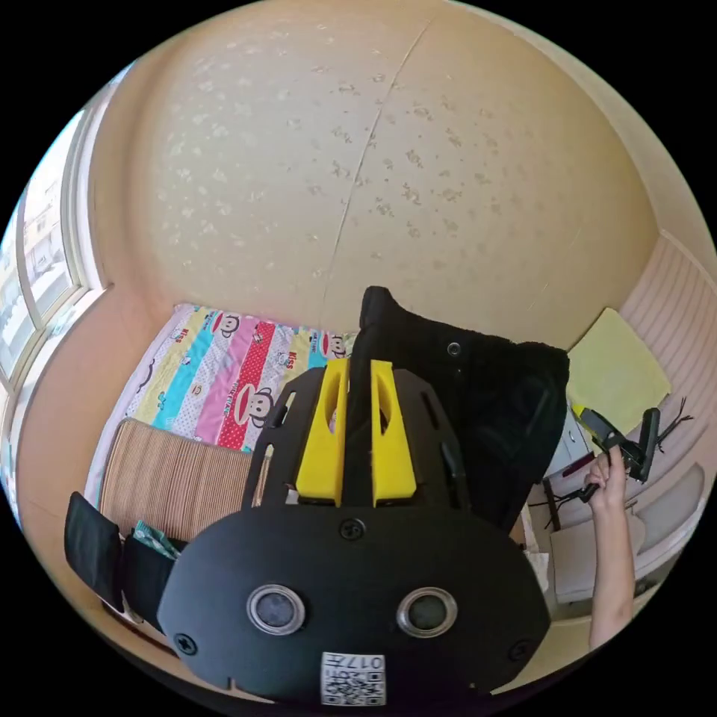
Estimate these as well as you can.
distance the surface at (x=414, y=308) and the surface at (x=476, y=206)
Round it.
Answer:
~0.77m
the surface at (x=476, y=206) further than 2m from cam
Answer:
no
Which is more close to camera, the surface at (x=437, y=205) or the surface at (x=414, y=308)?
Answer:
the surface at (x=437, y=205)
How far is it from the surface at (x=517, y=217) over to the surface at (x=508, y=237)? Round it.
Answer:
~0.15m
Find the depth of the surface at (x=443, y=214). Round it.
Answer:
~0.95m
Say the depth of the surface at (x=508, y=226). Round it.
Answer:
~0.94m
